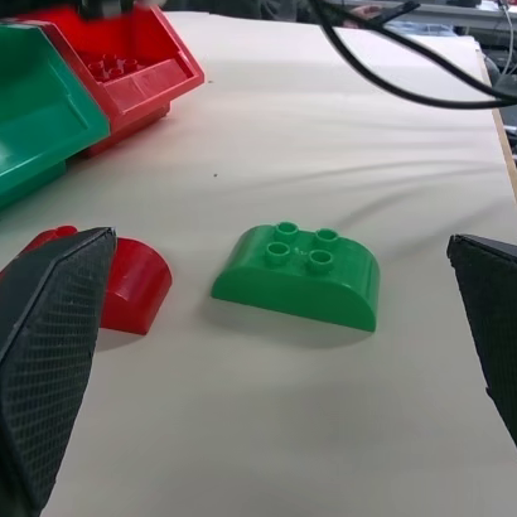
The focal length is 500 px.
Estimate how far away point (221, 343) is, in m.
0.174
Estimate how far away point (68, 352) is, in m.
0.077
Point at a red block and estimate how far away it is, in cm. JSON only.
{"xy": [139, 284], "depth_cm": 17.9}
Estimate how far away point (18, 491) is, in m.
0.063
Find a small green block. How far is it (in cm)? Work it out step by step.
Pixel: (318, 275)
Edges: (231, 255), (377, 286)
Apparent span = √((377 - 231)² + (286 - 255)²) = 149 px
Actual span ≈ 5.7 cm
Distance from the camera = focal length · actual span / apparent span = 500 · 5.7 / 149 = 19.1 cm
